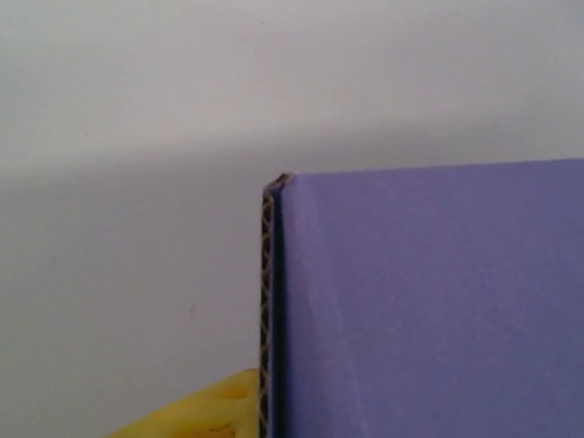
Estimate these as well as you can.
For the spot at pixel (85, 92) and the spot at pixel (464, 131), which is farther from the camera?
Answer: Probably the spot at pixel (464, 131).
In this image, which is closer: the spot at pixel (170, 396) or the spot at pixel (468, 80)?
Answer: The spot at pixel (170, 396) is nearer the lens.
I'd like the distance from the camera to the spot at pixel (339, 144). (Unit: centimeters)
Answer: It's 22.0 cm away.
